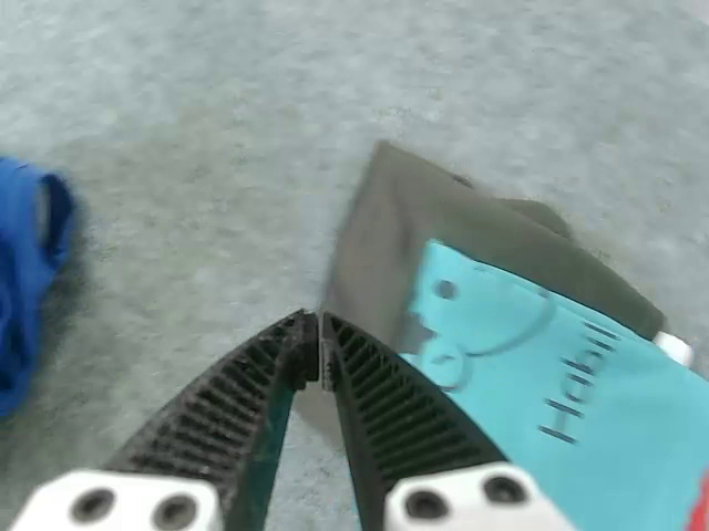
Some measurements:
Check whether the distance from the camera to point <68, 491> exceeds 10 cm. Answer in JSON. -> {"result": false}
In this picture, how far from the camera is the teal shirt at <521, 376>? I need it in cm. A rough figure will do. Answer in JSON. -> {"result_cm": 24}
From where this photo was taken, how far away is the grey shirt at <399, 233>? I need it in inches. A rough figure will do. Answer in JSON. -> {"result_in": 11}
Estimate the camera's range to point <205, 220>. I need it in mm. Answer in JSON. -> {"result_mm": 273}
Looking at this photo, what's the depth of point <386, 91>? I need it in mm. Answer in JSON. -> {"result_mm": 295}
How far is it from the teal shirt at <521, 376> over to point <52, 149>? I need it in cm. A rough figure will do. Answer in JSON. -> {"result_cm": 26}
